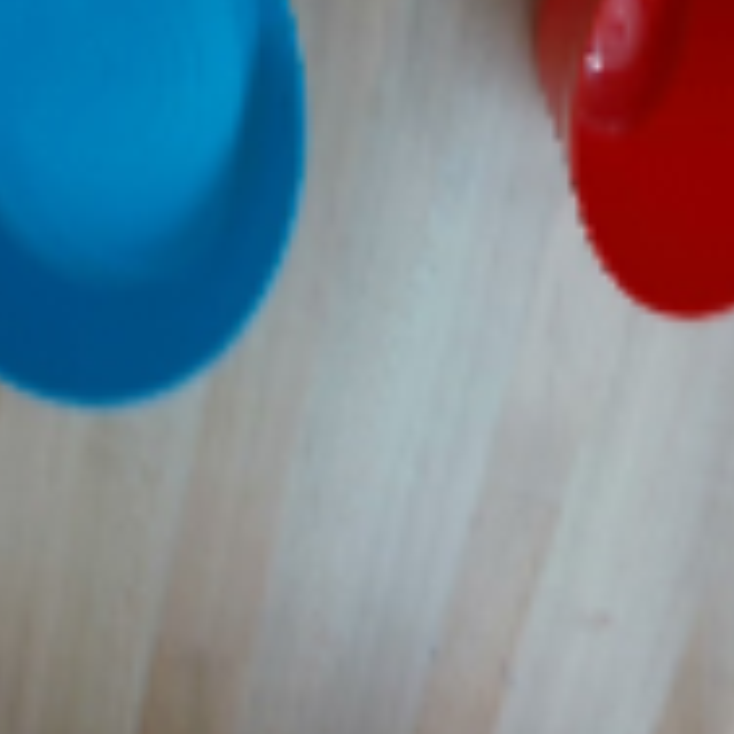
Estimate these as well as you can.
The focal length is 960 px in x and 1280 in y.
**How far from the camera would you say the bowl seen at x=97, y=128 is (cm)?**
It's 29.8 cm away.

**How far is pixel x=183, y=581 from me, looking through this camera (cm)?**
I'd estimate 34.7 cm.

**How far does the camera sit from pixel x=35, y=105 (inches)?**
Approximately 11.6 in.

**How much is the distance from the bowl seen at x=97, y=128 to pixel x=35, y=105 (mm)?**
approx 18 mm

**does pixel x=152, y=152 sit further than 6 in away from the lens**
Yep.

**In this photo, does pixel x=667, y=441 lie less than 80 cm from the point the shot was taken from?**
Yep.

